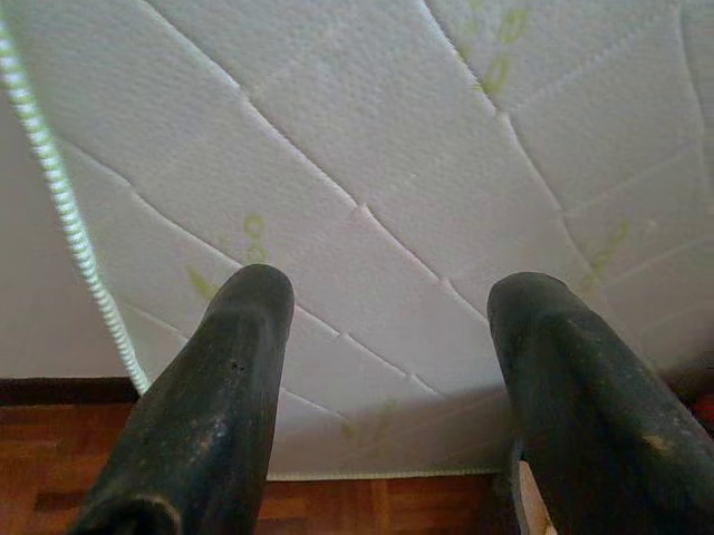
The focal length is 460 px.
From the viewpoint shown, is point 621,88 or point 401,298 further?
point 401,298

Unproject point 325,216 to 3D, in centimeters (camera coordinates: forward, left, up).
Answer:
(31.6, 2.1, 3.7)

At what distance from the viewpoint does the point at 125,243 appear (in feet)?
1.054

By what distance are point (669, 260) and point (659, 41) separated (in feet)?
0.657

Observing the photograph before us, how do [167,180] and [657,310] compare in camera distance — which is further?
[657,310]

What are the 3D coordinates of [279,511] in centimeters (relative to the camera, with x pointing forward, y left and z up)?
(65.3, 10.9, -34.9)

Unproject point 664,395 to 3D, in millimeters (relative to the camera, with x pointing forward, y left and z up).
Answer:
(61, -42, -17)

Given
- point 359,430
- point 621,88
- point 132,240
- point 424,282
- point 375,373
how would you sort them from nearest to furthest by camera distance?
1. point 621,88
2. point 132,240
3. point 424,282
4. point 375,373
5. point 359,430

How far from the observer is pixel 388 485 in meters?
0.696

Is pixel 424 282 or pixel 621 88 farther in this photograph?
pixel 424 282

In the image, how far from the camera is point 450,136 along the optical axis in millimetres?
274

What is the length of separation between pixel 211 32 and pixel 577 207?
10.38 inches

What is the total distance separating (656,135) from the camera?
0.928ft

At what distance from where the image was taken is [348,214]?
1.033ft

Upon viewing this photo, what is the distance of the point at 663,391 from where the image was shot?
2.42 inches

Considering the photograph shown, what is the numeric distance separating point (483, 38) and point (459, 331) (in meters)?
0.262

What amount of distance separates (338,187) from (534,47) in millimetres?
140

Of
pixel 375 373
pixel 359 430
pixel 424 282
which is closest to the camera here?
pixel 424 282

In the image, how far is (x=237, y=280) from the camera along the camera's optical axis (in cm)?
9.5

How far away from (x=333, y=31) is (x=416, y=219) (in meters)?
0.137

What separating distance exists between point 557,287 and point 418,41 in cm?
18.9

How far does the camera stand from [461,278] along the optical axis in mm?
369

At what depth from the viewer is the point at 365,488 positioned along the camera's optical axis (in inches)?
27.00
